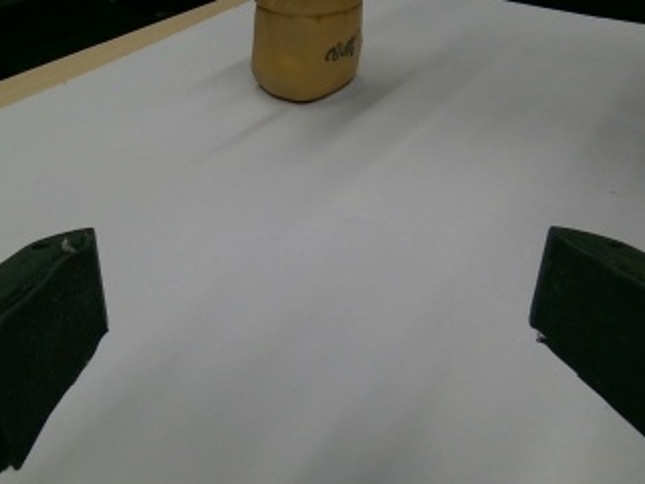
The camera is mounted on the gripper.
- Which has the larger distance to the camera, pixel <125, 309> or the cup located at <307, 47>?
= cup located at <307, 47>
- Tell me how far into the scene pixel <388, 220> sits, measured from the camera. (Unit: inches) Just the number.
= 9.2
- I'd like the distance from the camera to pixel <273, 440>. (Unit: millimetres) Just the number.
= 150
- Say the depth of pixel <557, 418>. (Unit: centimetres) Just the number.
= 16.2
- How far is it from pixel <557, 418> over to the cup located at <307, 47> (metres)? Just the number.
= 0.247
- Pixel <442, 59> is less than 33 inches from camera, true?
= Yep.
